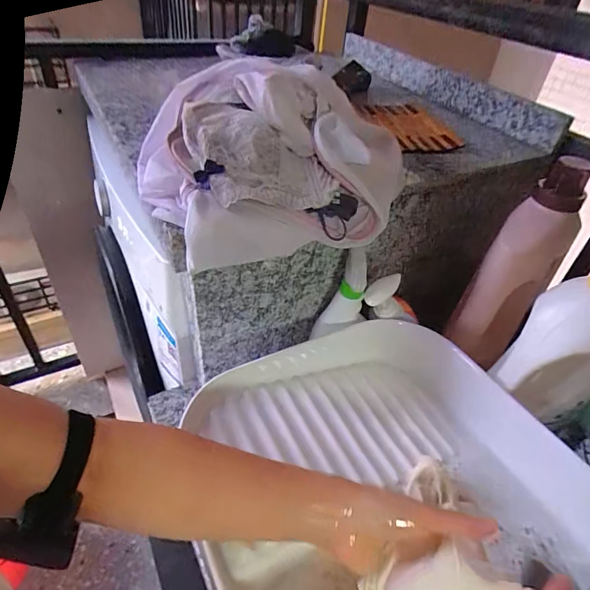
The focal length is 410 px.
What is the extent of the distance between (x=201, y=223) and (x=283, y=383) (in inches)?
8.56

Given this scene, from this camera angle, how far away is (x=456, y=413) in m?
0.527

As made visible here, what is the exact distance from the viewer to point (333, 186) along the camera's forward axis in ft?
1.644

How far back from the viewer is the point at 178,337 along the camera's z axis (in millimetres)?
609

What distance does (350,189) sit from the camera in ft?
1.637

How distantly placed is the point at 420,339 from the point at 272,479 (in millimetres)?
294

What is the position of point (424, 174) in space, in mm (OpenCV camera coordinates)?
(183, -169, 581)

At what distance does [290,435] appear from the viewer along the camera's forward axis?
474mm

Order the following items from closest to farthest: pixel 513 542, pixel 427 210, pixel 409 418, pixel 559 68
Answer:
pixel 513 542 < pixel 409 418 < pixel 427 210 < pixel 559 68

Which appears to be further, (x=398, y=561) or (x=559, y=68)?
(x=559, y=68)

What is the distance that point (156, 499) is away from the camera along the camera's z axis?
0.312 metres

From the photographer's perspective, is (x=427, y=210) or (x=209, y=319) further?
(x=427, y=210)

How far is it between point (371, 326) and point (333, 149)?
0.236 meters

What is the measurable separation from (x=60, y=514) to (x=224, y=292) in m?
0.271

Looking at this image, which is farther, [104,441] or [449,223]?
[449,223]

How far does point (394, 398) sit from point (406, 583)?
241 mm

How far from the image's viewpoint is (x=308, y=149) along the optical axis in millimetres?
498

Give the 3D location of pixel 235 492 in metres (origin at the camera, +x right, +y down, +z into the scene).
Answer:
(-0.048, 0.159, 0.333)

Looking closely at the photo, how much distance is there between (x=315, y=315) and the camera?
631 mm

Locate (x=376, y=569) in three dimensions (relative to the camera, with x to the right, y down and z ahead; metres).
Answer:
(0.066, 0.221, 0.333)

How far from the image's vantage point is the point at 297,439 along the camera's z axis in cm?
47.3

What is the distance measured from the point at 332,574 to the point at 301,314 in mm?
327

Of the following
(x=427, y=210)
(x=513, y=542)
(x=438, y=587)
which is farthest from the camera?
(x=427, y=210)
